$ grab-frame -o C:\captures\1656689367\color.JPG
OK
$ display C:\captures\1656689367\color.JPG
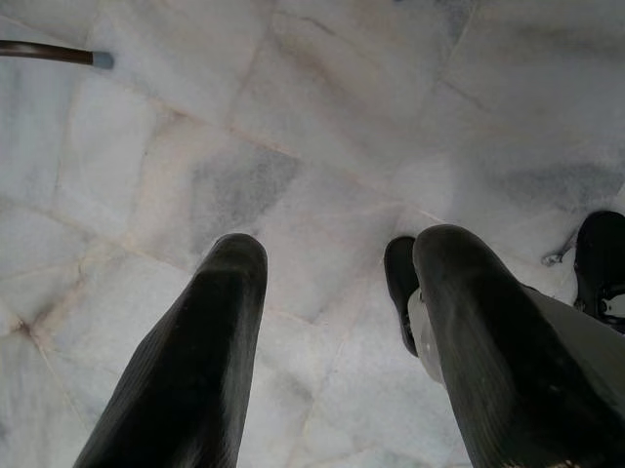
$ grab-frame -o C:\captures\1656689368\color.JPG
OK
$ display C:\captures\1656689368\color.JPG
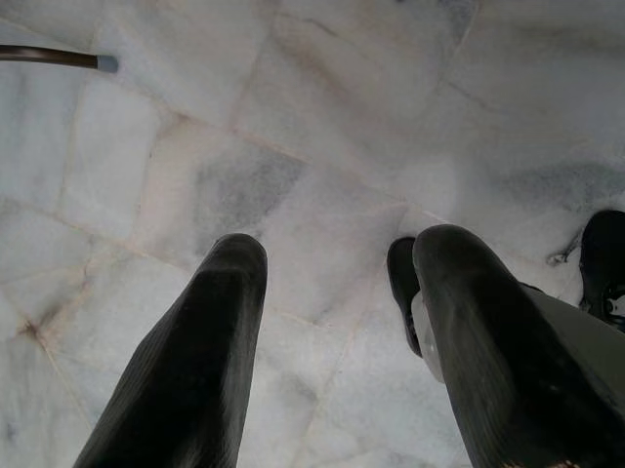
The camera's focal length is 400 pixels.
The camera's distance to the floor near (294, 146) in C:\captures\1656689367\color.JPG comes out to 0.65 meters.
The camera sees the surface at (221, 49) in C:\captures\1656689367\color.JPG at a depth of 0.65 meters.
